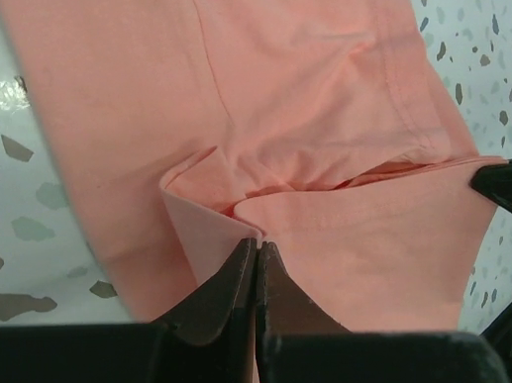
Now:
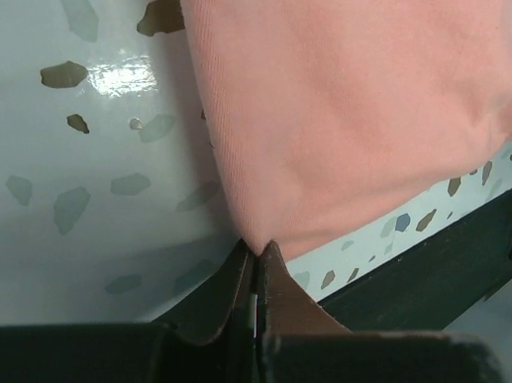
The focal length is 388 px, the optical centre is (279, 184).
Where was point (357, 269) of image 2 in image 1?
out of view
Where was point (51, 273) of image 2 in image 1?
out of view
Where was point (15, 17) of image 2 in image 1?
out of view
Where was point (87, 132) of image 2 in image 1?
out of view
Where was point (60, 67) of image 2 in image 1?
out of view
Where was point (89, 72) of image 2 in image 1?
out of view
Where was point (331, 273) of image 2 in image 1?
out of view
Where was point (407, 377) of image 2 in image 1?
on the gripper
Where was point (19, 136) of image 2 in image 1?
out of view
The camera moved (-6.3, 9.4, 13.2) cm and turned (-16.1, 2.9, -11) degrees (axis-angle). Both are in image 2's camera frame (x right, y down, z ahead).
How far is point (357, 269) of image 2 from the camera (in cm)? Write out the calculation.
Match in image 1: out of view, so can't triangulate
Estimated depth ≈ 21.3 cm
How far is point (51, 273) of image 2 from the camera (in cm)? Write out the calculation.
Match in image 1: out of view, so can't triangulate
Estimated depth ≈ 11.0 cm
